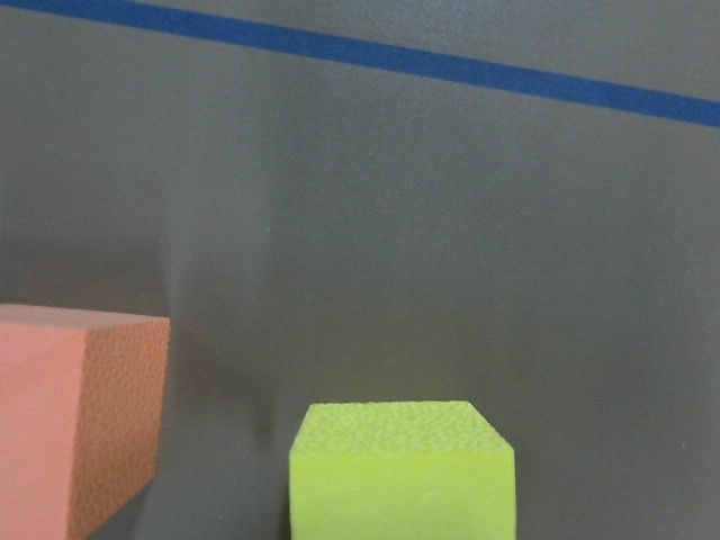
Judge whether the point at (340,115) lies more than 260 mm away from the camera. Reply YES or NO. NO
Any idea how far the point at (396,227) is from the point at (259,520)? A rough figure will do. 124 mm
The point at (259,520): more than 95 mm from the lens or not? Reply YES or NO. YES
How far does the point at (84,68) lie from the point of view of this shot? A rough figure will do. 204 mm
